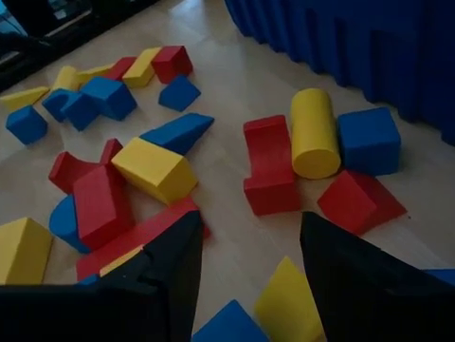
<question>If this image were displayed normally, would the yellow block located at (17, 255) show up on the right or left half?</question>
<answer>left</answer>
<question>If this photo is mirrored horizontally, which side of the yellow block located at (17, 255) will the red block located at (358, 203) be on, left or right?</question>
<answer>left</answer>
